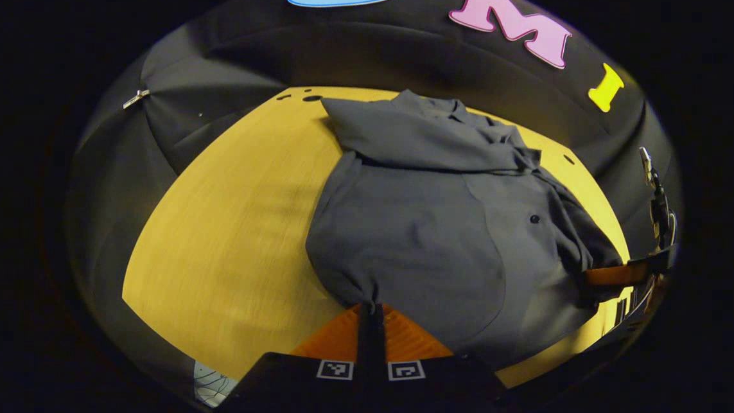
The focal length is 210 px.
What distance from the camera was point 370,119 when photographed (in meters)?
0.282

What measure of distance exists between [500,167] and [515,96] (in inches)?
15.57

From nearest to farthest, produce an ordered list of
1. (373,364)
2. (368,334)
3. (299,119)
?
(373,364) < (368,334) < (299,119)

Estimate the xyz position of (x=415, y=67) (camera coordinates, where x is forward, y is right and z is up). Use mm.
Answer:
(419, 124, 423)

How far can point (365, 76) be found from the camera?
479mm

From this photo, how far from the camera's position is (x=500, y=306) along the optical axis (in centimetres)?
15.1

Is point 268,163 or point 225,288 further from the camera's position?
point 268,163

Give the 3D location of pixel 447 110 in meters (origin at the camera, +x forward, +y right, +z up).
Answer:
(0.461, 0.208, 0.291)

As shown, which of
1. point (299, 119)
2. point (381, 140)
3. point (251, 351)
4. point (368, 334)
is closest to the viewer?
point (368, 334)

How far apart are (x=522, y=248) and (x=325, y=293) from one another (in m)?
0.233

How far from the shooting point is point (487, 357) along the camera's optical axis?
4.45 inches

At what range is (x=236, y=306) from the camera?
0.143 meters

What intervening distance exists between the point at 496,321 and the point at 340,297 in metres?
0.155

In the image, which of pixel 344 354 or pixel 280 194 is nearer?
pixel 344 354

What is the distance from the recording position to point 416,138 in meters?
0.274

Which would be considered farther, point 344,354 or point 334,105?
point 334,105

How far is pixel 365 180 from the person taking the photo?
26.0 centimetres

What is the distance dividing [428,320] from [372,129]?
0.908 ft

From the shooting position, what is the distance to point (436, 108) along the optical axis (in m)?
0.465

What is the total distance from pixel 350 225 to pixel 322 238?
1.32 inches

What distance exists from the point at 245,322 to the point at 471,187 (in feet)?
1.066

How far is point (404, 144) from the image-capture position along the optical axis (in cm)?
27.4

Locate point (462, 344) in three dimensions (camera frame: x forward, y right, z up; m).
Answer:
(0.128, 0.084, -0.138)
